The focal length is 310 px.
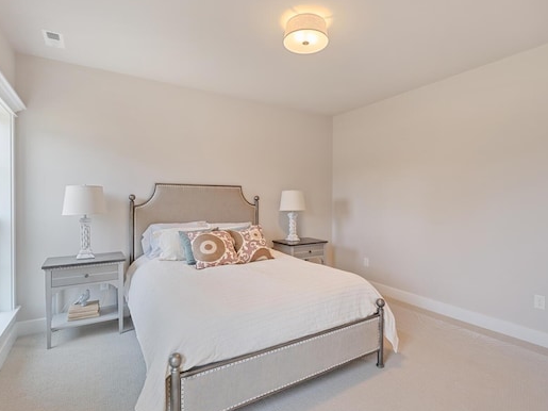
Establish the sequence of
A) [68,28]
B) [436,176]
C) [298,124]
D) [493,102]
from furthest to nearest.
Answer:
1. [298,124]
2. [436,176]
3. [493,102]
4. [68,28]

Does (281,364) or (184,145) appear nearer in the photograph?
(281,364)

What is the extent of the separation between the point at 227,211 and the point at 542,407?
10.9 feet

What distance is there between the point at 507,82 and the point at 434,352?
2640 mm

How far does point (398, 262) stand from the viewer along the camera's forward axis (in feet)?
13.3

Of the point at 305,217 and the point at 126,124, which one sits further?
the point at 305,217

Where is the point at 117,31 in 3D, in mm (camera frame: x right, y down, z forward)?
(-1288, -1438, 2548)

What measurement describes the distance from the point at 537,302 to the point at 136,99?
455 cm

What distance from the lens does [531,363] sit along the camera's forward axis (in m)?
2.47

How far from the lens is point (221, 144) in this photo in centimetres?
406

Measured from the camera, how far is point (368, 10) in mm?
2184

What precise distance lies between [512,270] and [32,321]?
184 inches

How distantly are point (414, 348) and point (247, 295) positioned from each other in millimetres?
1709

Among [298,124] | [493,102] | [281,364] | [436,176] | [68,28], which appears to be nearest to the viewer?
[281,364]

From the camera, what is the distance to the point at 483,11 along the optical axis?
2.18 meters

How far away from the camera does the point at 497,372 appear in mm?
2352

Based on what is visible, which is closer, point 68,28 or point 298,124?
point 68,28

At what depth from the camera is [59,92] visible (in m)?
3.13

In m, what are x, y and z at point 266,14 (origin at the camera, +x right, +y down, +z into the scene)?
(-0.05, -1.42, 2.26)

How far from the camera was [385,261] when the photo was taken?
4.22 metres

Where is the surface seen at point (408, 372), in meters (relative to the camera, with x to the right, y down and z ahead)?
(1.03, 1.28, 2.37)

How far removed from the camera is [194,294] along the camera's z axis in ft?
6.87

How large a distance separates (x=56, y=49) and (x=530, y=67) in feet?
14.4
